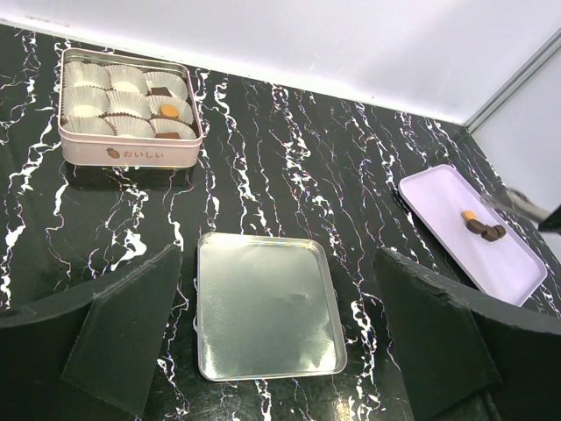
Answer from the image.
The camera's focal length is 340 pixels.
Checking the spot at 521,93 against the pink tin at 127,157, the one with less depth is the pink tin at 127,157.
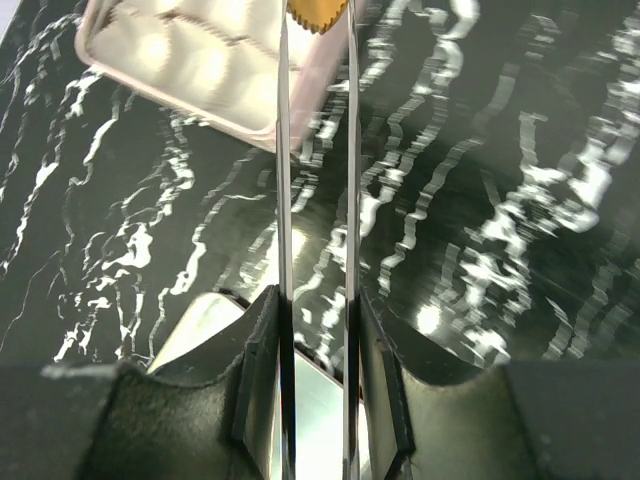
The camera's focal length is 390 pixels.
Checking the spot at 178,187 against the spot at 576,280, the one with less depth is the spot at 576,280.
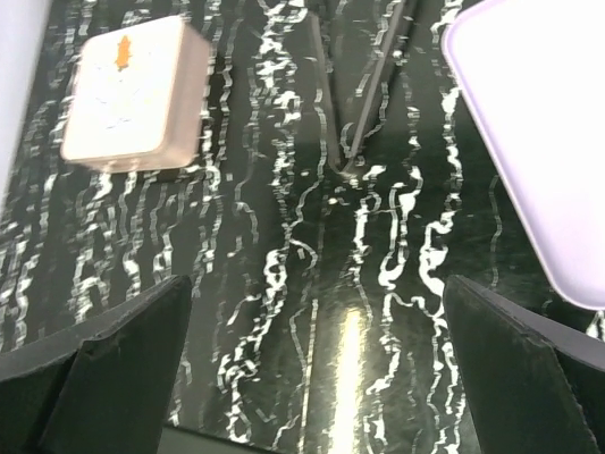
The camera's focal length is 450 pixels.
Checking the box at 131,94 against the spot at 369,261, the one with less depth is the spot at 369,261.
